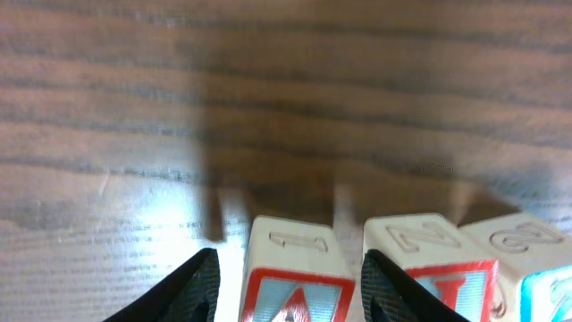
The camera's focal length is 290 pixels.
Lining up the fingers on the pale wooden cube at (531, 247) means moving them 7.9 cm right and 0.7 cm up.
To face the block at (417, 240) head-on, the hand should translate 4.2 cm right and 1.0 cm up.
